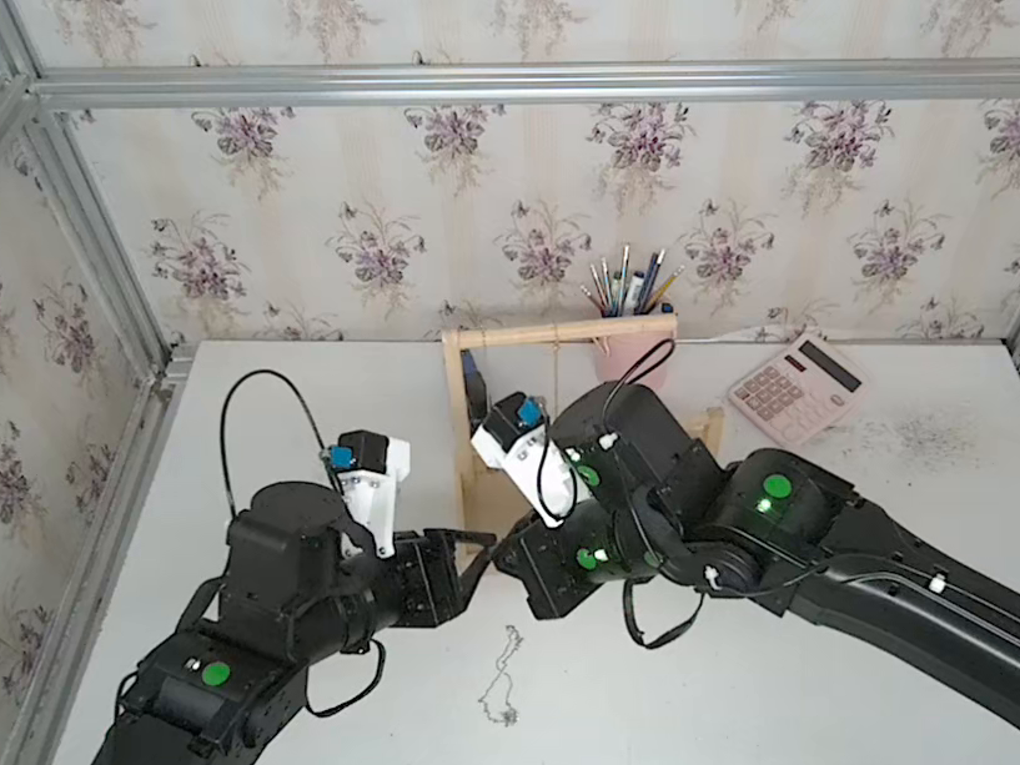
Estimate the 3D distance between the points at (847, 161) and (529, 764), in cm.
76.9
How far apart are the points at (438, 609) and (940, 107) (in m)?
0.80
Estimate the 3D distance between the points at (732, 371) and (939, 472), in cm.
28.3
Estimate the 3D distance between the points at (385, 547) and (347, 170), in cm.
57.4
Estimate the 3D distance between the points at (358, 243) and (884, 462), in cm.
70.6
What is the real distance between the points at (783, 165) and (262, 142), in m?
0.61
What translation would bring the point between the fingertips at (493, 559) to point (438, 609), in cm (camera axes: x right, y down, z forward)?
-3.3, 2.6, -6.7
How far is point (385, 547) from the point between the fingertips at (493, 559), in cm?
8.7
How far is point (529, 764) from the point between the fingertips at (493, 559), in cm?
27.9
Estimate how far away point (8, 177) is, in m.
0.97
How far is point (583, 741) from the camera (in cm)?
88.9
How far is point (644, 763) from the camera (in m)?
0.88
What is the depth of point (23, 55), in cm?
92.1
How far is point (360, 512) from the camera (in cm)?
66.6
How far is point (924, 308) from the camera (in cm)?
124.4
